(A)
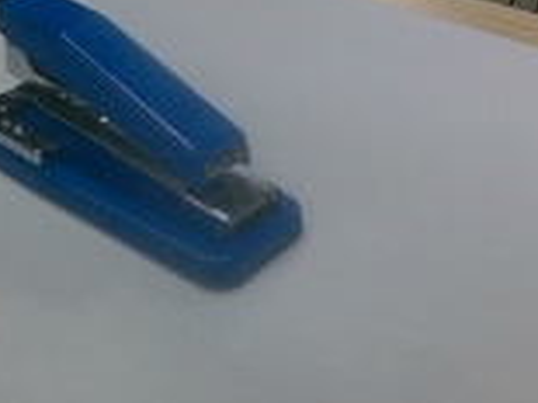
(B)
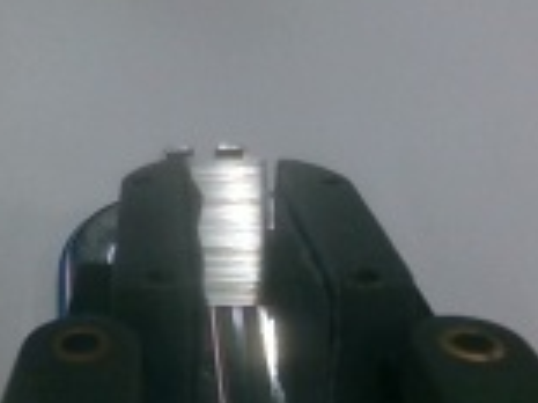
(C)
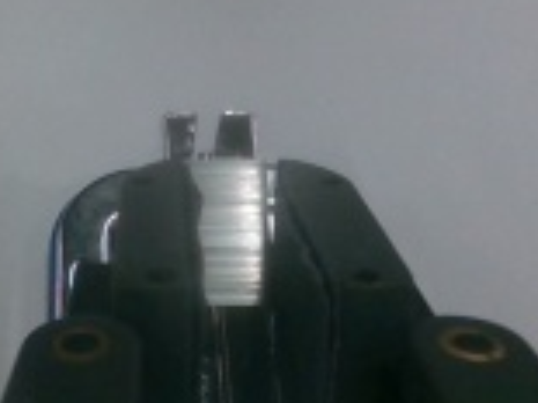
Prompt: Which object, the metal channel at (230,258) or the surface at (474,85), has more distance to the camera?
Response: the surface at (474,85)

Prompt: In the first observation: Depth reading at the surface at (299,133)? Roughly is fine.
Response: approximately 318 millimetres

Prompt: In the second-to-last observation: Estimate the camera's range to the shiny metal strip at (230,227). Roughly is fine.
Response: approximately 93 millimetres

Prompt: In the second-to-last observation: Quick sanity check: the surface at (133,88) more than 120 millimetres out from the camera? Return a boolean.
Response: true

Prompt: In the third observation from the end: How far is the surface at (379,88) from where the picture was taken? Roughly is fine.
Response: approximately 355 millimetres

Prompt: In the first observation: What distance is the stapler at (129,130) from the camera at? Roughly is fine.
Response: approximately 249 millimetres

